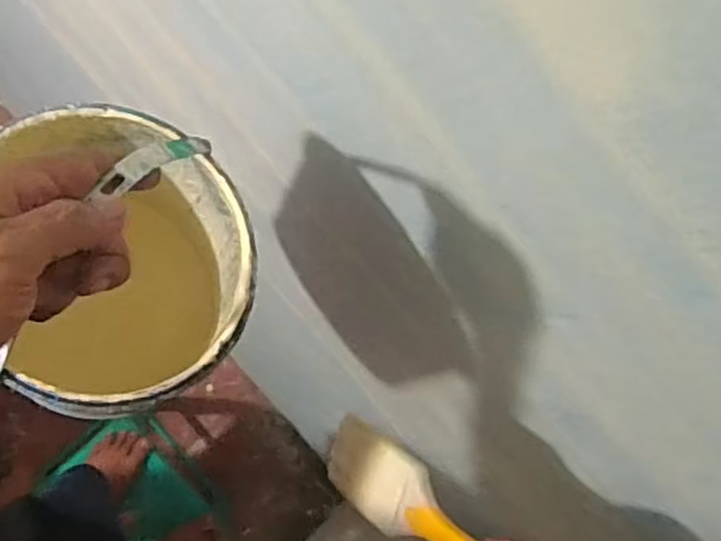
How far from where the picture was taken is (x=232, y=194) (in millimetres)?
458

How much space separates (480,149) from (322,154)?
193mm

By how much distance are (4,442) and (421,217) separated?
58.33 inches

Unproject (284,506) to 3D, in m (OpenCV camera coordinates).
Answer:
(-0.197, 0.602, 1.808)

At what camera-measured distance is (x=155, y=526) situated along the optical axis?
4.211 feet

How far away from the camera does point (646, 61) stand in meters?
0.310

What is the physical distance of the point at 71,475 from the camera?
853 mm

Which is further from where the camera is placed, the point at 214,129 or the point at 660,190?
the point at 214,129

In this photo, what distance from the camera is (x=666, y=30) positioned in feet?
0.963

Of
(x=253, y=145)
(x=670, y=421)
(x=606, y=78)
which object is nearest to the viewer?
(x=606, y=78)

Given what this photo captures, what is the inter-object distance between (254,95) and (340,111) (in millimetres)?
131

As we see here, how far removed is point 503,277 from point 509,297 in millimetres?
21

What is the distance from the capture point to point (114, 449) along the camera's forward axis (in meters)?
1.278

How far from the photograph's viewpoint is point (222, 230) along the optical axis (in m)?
0.505

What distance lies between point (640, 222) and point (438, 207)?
6.67 inches

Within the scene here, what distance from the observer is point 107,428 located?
1.341m

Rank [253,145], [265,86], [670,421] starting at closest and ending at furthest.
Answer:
[670,421], [265,86], [253,145]

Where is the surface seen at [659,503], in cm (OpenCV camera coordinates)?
(21.8, 17.5, 55.7)

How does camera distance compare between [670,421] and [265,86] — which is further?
[265,86]

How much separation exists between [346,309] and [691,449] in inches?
17.29

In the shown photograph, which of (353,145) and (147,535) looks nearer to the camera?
(353,145)

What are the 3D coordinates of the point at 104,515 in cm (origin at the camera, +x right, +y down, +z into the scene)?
(-33.5, 32.0, 90.1)

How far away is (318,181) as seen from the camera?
2.106 ft
